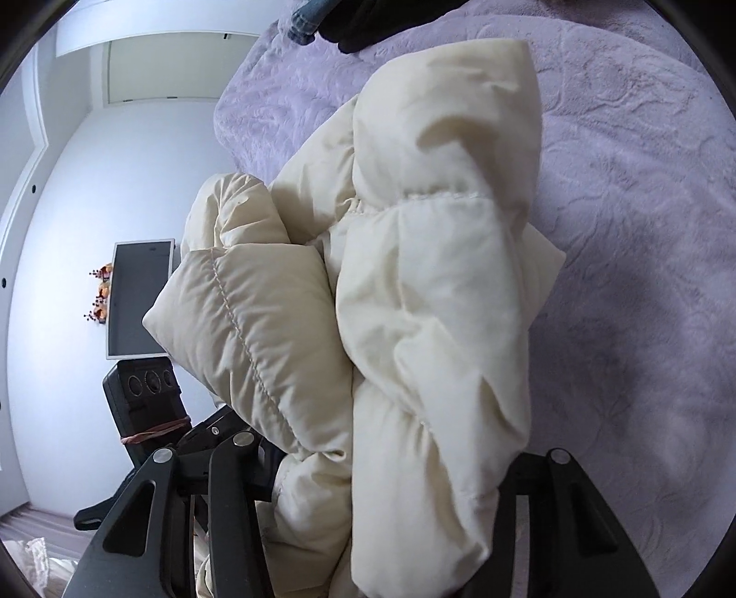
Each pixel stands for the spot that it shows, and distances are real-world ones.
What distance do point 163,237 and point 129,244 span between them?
0.836ft

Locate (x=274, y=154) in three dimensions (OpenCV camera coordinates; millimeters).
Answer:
(-229, -424, 645)

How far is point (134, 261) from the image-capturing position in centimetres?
129.3

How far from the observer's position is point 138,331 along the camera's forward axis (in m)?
1.253

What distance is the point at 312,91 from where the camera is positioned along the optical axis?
1.473 feet

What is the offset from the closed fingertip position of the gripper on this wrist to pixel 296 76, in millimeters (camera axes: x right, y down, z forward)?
(-168, -657, 401)

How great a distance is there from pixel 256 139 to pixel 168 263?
1138 millimetres

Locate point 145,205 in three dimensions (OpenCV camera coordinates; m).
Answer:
(-1.461, -0.731, 1.398)

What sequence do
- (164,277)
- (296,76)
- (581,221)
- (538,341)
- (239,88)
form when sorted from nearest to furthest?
(581,221)
(538,341)
(296,76)
(239,88)
(164,277)

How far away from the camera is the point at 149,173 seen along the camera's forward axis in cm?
142.7

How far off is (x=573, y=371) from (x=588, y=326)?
28 mm

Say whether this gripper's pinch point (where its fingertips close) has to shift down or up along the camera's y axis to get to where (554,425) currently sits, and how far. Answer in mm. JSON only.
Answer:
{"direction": "down", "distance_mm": 34}

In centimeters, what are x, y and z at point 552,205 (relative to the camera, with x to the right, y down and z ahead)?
(11.7, -6.6, 13.5)

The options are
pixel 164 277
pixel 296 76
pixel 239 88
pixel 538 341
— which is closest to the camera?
pixel 538 341

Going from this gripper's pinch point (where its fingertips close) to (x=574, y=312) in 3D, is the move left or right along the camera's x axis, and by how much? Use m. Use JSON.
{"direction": "right", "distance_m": 0.123}

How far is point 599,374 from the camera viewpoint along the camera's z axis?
0.115 metres

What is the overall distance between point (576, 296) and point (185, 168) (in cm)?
228.9

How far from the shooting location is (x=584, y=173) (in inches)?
4.35

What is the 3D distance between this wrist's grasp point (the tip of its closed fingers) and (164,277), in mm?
1745

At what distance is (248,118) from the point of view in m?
0.661

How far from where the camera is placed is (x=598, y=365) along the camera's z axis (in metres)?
0.116

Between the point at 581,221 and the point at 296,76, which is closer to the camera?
the point at 581,221

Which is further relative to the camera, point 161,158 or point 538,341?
point 161,158

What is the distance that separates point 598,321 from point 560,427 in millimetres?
70

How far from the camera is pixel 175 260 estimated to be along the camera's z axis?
1447 millimetres

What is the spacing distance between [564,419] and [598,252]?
0.331 feet
